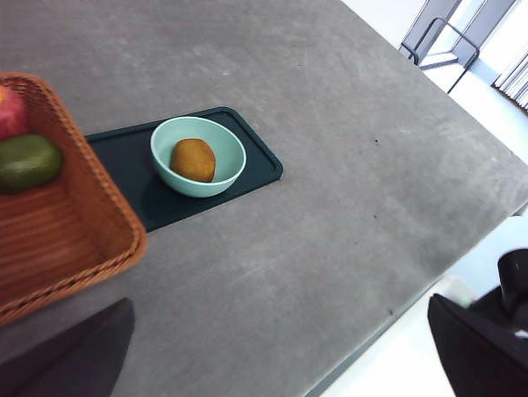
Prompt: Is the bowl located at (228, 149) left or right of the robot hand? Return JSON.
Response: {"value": "left"}

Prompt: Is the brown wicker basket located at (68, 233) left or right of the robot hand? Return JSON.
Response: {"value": "left"}

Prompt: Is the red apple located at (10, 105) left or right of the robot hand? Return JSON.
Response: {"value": "left"}

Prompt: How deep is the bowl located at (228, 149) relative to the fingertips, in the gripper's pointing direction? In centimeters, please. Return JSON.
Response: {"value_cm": 44.0}

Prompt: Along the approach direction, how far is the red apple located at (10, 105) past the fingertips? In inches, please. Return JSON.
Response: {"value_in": 13.0}

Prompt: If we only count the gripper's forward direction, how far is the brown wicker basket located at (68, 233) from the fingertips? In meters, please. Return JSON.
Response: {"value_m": 0.292}

